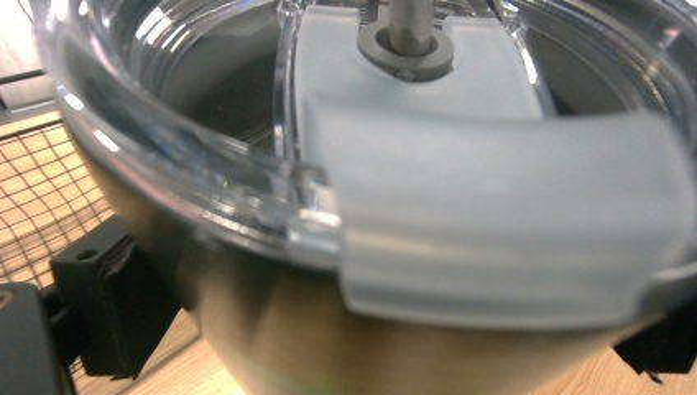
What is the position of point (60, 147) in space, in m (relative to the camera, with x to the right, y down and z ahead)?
(-0.280, -0.049, 0.343)

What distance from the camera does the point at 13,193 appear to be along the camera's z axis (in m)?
0.301

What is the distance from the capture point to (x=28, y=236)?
27.4cm

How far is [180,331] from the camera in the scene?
0.234 metres

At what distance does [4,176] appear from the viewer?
312 mm

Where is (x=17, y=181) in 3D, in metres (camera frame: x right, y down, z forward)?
(-0.289, -0.014, 0.309)

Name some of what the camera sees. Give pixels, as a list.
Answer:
- steel tumbler (329,346)
- clear lid (204,190)

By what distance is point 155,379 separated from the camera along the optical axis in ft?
0.698

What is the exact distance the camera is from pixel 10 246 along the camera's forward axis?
0.266 meters

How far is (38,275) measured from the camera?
0.825 feet

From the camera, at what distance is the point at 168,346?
22.7 centimetres
